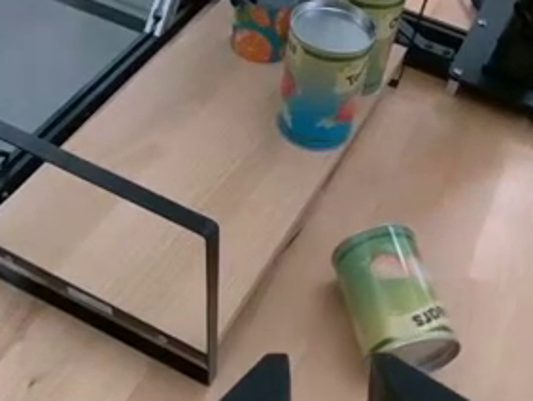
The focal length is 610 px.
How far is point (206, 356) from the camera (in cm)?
40.5
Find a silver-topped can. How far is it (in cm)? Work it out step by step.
Position in the image: (329, 44)
Opposite edges: (312, 148), (337, 1)
Size in pixels = sqrt((337 - 312)^2 + (148 - 1)^2) = 149 px
True size: about 11.4 cm
Depth = focal length * true size / size in pixels = 610 * 11.4 / 149 = 46.7 cm
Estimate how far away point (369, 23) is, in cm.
46.4
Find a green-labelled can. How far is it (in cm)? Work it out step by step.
Position in the image: (401, 324)
Opposite edges: (353, 319), (429, 287)
Size in pixels = sqrt((429 - 353)^2 + (319 - 287)^2) = 82 px
True size: about 5.8 cm
Depth = focal length * true size / size in pixels = 610 * 5.8 / 82 = 43.1 cm
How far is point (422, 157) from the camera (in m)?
0.595
